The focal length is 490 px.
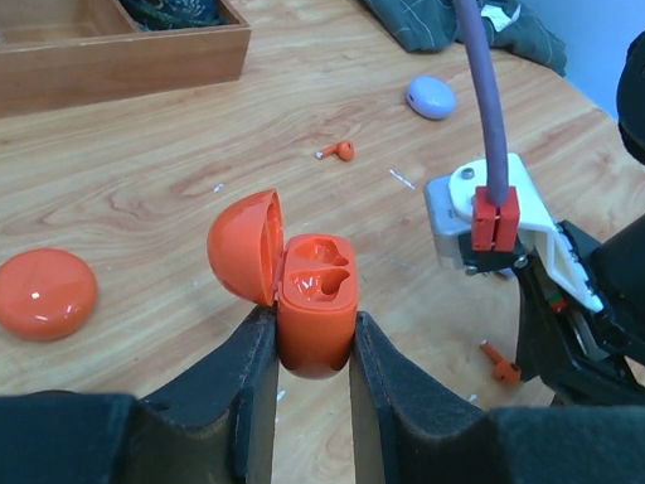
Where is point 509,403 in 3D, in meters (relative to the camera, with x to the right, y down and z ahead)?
(0.121, 0.104, 0.313)

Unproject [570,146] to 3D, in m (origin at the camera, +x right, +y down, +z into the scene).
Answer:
(0.274, -0.105, 0.546)

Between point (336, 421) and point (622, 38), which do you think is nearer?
point (336, 421)

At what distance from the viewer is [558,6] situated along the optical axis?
0.70 m

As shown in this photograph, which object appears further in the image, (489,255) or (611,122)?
(611,122)

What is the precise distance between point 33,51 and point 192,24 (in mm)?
117

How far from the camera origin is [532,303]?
225 millimetres

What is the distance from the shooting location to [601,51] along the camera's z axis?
687mm

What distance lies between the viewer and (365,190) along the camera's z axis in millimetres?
391

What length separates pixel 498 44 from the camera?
62.2cm

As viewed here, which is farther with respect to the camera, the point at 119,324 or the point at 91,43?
the point at 91,43

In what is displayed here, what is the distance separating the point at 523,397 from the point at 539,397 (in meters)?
0.01

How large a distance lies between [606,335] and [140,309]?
0.751 feet

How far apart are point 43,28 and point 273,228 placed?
35.4 centimetres

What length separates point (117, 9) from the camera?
0.35m

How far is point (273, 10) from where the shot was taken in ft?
1.69

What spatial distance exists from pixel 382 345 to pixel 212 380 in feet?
0.13

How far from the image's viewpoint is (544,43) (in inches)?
25.14

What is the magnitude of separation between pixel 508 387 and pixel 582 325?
5.22 inches

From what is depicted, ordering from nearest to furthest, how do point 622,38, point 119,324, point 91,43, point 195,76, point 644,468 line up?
point 644,468 → point 119,324 → point 91,43 → point 195,76 → point 622,38

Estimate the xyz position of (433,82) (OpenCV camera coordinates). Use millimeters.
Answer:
(109, -155, 486)

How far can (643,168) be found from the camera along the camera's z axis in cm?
57.2

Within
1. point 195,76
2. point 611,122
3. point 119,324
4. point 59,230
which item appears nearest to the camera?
point 119,324
